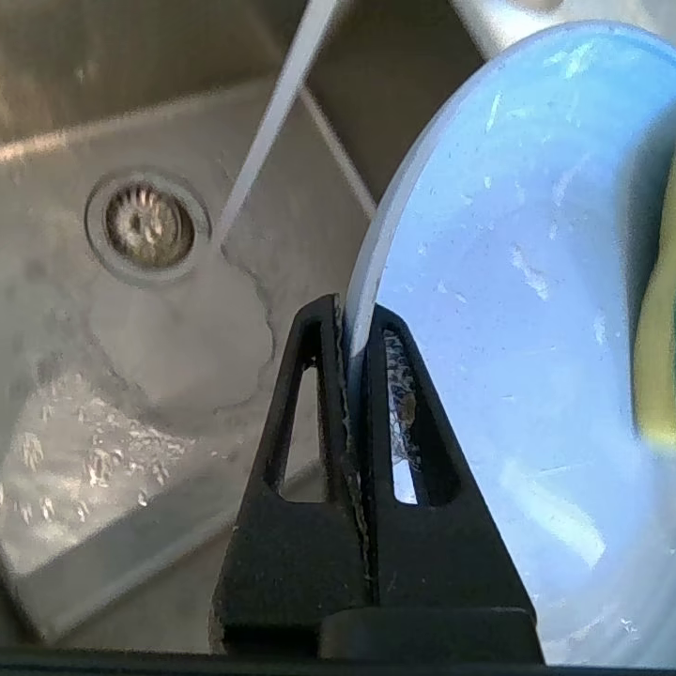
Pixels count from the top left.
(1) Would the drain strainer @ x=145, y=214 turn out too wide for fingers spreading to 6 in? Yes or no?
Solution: No
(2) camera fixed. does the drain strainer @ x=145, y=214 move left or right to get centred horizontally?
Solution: right
